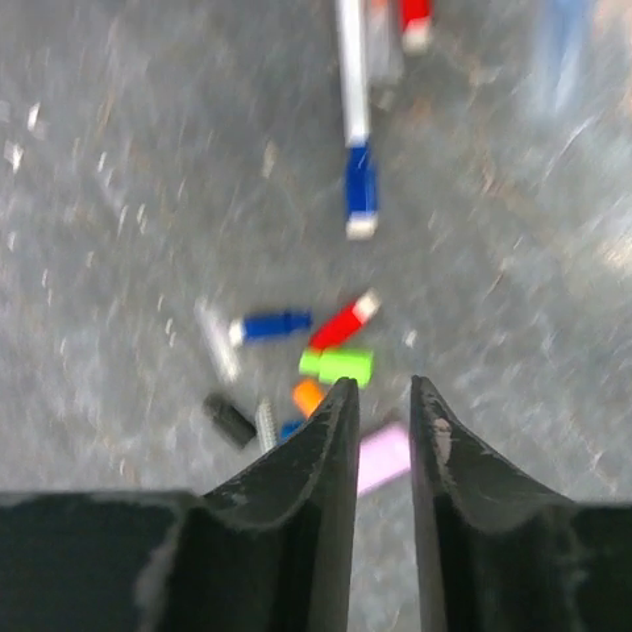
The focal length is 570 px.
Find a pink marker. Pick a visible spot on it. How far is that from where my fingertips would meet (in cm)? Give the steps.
Where the fingertips would meet: pixel (383, 389), depth ≈ 14.9 cm
Pink marker: pixel (383, 448), depth ≈ 28.3 cm
Ahead = object depth - fingertip depth = 28.3 - 14.9 = 13.4 cm
Right of the fingertips ≈ -0.1 cm
Down from the fingertips ≈ 4.6 cm
Total distance = √(ahead² + right² + down²) = √(13.4² + (-0.1)² + 4.6²) = 14.2 cm
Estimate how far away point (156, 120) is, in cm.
27.4
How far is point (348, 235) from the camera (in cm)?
27.1
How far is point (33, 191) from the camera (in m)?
0.30
